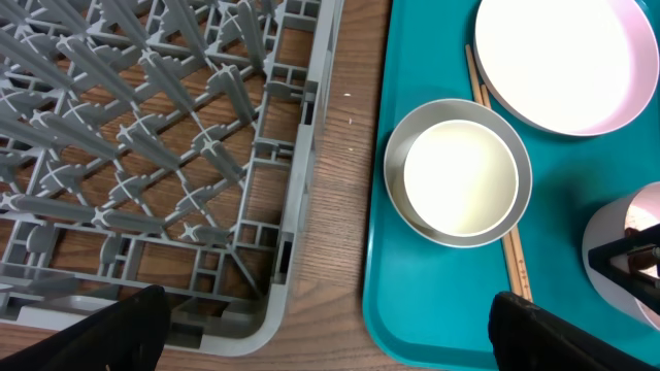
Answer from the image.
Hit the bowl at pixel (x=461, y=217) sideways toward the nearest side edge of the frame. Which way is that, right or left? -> right
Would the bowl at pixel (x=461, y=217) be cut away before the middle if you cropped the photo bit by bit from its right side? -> yes
